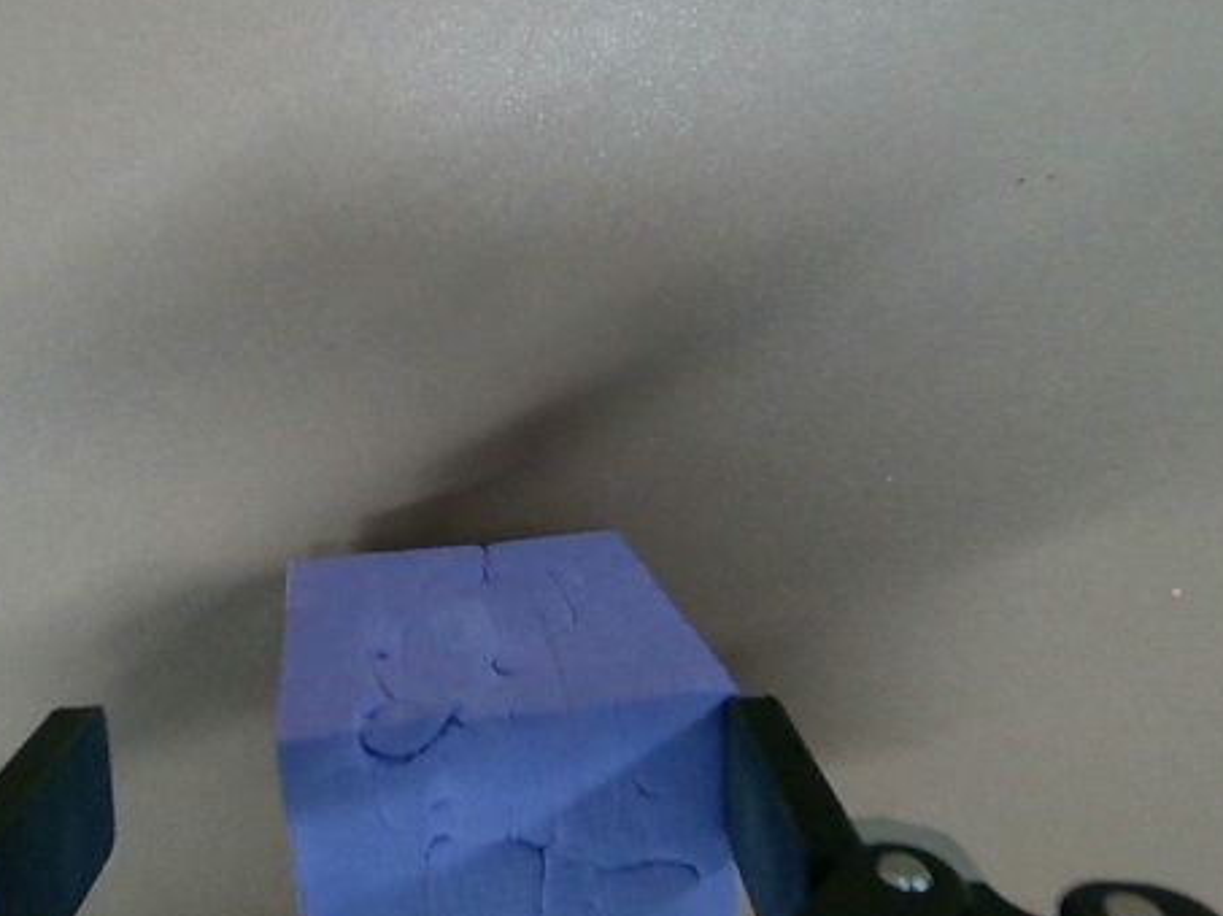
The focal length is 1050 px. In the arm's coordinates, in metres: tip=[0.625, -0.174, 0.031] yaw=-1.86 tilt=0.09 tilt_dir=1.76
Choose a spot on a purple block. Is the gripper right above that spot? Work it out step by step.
Purple block: at (511, 766)
Going straight down, the gripper lands at: (417, 714)
Error right in the image ≈ 0.016 m
Error up in the image ≈ 0.007 m (measured in the arm's xy plane; from this camera angle, the point appears below the landing spot)
Image right, in the arm's axes = (cos(yaw), sin(yaw)) = (cos(-1.86), sin(-1.86)) = (-0.285, -0.958)
Image up, in the arm's axes = (-sin(yaw), cos(yaw)) = (0.958, -0.285)
Move = error right × image right + error up × image up = 0.016 × (-0.285, -0.958) + 0.007 × (0.958, -0.285) = (0.002, -0.017) m
Goal = tip + move = (0.625, -0.174) + (0.002, -0.017) = (0.627, -0.191) m
Distance to move = √(0.002² + (-0.017)²) = 0.017 m
Lined up (within 0.02 m)? 0.017 < 0.02, so yes
